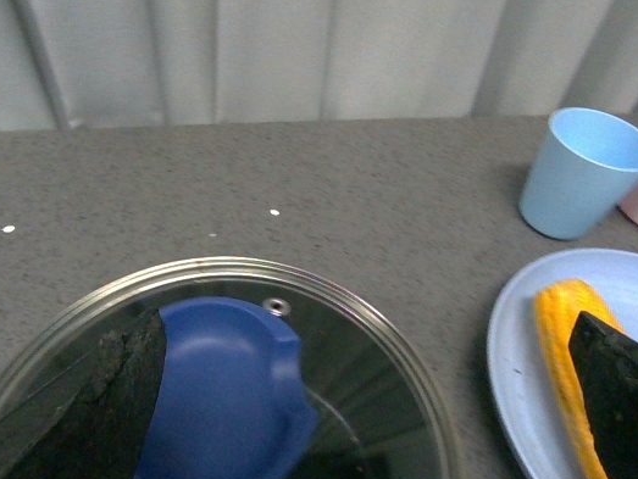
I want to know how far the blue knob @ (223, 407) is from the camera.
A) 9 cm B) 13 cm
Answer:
B) 13 cm
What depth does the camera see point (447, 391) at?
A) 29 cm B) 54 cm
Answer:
A) 29 cm
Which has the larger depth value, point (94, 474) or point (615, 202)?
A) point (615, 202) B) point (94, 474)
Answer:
A) point (615, 202)
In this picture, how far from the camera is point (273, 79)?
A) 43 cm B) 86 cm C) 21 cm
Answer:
A) 43 cm
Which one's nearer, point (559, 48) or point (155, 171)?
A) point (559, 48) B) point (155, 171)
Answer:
B) point (155, 171)
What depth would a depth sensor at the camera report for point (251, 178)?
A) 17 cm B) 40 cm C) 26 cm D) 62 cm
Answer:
B) 40 cm
